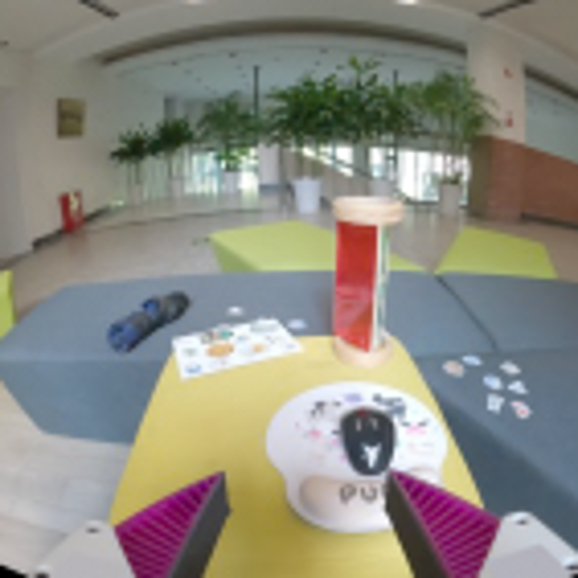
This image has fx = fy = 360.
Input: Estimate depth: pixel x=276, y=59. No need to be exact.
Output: The estimated depth of pixel x=276, y=59 from the camera is 6.0 m.
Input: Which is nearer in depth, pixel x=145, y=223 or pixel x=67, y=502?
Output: When pixel x=145, y=223 and pixel x=67, y=502 are compared by distance to the camera, the closer is pixel x=67, y=502.
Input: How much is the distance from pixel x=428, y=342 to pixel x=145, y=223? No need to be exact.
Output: Between pixel x=428, y=342 and pixel x=145, y=223, the distance is 4.4 m.
